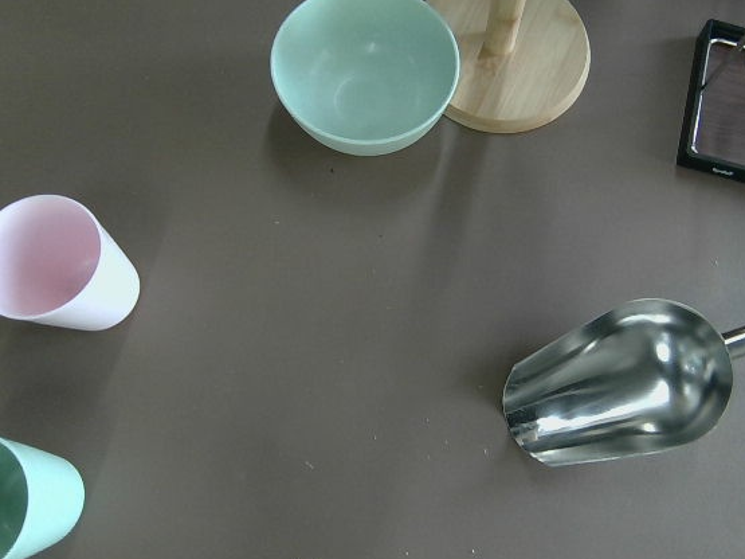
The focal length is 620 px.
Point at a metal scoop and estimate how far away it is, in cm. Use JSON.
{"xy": [636, 382], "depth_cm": 41.3}
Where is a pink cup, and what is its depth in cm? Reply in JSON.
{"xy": [67, 277], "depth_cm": 43.8}
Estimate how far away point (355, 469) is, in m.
0.415
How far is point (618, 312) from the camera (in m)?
0.416
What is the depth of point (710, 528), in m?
0.415
